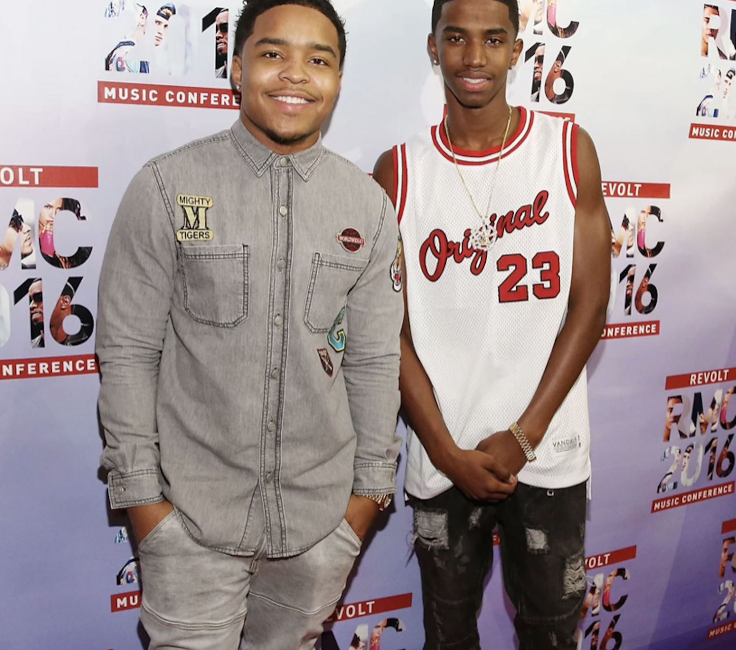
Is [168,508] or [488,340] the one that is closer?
[168,508]

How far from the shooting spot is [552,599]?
1.85m

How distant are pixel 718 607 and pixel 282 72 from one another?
2.35m

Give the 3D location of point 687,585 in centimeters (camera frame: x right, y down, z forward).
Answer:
(108, 88, 268)

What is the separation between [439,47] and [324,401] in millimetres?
867

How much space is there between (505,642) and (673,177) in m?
1.47

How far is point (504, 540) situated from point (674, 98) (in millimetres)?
1365

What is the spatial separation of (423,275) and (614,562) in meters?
1.25

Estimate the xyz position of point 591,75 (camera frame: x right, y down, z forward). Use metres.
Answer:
(0.61, -0.68, 2.21)

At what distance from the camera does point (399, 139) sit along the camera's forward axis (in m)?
2.06

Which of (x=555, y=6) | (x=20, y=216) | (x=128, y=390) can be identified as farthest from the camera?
(x=555, y=6)

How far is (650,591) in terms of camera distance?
8.53 ft

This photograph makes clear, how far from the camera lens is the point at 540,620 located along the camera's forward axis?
1.87 m

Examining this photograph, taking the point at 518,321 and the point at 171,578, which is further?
the point at 518,321

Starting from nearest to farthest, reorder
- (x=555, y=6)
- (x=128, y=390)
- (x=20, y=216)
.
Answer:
(x=128, y=390)
(x=20, y=216)
(x=555, y=6)

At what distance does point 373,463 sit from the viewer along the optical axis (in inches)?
65.8

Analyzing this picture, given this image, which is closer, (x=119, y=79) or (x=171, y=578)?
(x=171, y=578)

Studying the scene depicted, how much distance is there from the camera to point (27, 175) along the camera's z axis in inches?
68.1

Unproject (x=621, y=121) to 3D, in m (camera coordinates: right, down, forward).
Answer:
(0.72, -0.57, 2.28)

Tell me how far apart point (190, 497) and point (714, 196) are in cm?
185

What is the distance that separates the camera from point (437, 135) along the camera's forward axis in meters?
1.94

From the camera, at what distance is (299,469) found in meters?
1.55

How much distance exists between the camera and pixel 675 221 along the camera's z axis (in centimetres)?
241
